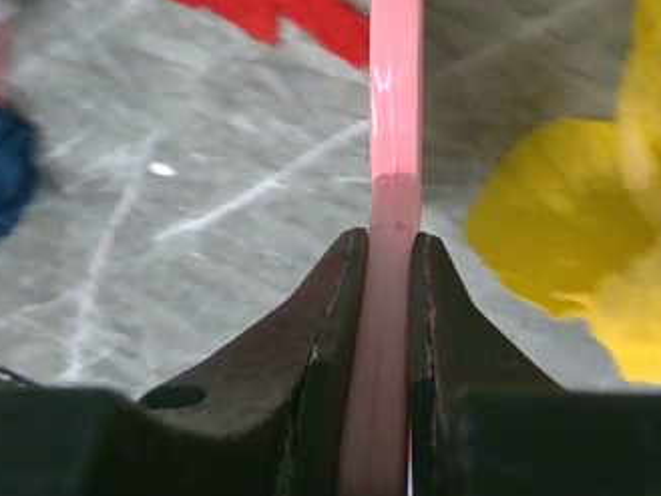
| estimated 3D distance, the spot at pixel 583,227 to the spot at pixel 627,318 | 0.08 metres. |
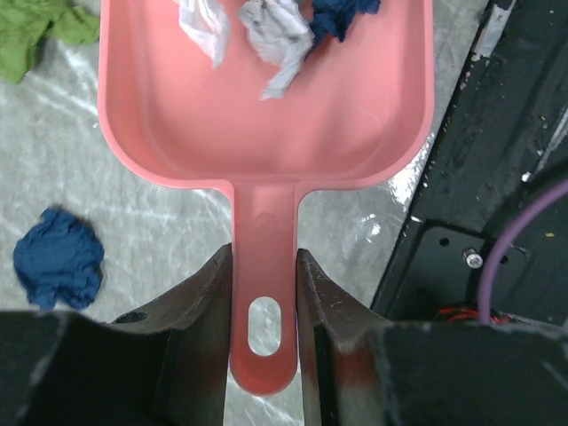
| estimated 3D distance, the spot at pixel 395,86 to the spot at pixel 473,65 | 0.08 metres. |
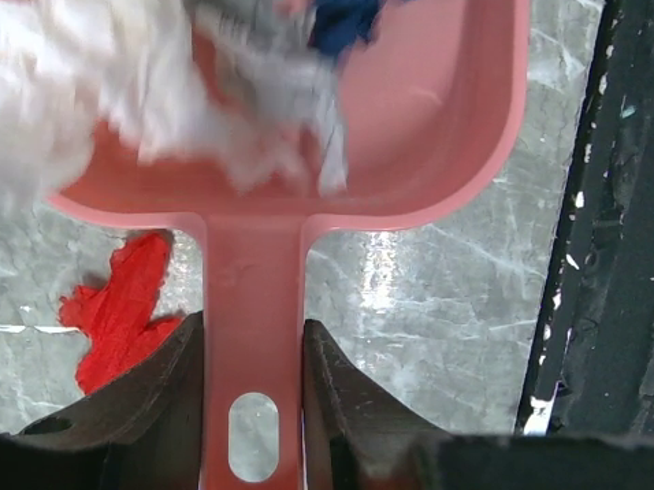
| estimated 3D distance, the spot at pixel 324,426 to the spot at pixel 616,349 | 0.18 metres. |
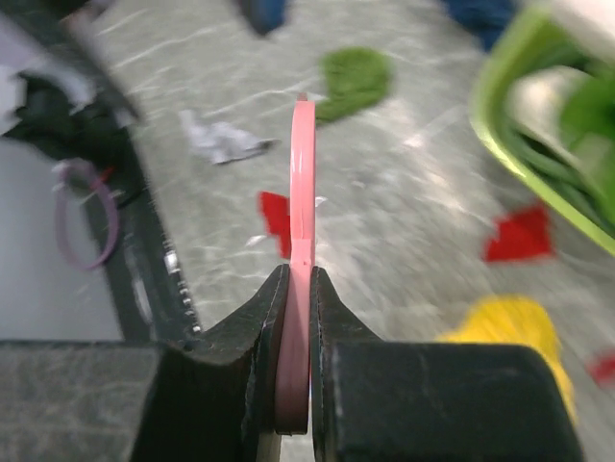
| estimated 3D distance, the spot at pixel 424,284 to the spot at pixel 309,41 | 0.32 metres. |
